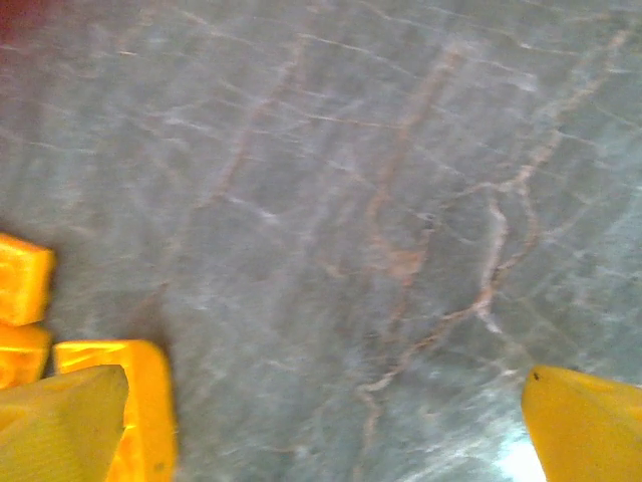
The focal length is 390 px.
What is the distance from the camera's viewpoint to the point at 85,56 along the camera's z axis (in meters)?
0.16

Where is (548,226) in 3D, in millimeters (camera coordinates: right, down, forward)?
(66, -3, 115)

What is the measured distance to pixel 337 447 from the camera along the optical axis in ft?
0.45

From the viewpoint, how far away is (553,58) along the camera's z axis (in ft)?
0.37

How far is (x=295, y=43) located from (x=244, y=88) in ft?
0.08

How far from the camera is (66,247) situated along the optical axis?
0.17 metres

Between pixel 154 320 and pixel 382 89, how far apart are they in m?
0.12

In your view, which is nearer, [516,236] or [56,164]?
[516,236]

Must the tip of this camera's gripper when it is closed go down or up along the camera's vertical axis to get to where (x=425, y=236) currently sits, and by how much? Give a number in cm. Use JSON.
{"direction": "up", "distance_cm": 3.6}

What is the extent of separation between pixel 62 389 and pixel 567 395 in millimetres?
101

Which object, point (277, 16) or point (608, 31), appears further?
point (277, 16)

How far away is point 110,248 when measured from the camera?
0.16 metres

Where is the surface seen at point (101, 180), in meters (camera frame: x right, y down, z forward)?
(-0.093, -0.024, 0.161)

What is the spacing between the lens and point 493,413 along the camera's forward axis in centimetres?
12.1

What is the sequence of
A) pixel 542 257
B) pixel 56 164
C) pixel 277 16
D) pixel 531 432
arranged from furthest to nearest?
1. pixel 56 164
2. pixel 277 16
3. pixel 542 257
4. pixel 531 432

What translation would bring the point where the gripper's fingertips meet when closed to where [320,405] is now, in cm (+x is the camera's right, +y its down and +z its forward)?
(-0.2, 2.4, 4.5)

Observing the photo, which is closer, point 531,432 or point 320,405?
point 531,432

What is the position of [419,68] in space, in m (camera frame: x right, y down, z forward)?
(0.030, -0.053, 0.123)

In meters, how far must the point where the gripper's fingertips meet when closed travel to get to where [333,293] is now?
0.04

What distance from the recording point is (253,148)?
0.14 m

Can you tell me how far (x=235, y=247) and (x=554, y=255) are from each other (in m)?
0.10

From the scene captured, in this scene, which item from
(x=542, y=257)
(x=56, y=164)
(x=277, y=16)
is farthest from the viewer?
(x=56, y=164)

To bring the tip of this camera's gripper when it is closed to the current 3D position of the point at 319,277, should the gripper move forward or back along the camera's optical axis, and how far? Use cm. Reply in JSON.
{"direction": "forward", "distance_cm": 4.3}

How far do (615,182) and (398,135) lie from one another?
0.06 meters

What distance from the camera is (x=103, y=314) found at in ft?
0.54

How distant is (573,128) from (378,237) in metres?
0.07

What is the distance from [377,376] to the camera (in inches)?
5.18
